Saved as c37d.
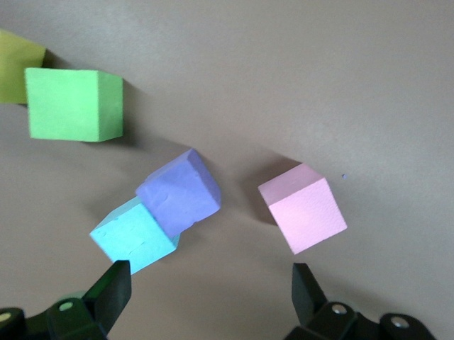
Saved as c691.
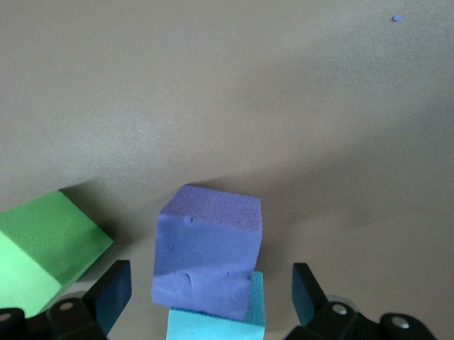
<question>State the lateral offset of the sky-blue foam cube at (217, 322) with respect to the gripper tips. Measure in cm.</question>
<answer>0.3 cm right</answer>
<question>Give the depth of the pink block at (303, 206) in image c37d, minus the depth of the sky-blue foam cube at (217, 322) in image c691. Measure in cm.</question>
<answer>9.6 cm</answer>
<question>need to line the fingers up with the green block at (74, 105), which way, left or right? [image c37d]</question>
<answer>Left</answer>
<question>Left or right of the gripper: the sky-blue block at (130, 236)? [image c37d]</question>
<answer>Left</answer>
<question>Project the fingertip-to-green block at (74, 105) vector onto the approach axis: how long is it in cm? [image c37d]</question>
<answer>7.9 cm</answer>
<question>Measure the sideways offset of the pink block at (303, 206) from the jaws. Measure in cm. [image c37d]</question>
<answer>8.0 cm right</answer>
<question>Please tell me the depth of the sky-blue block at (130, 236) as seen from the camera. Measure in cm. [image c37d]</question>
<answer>26.7 cm</answer>
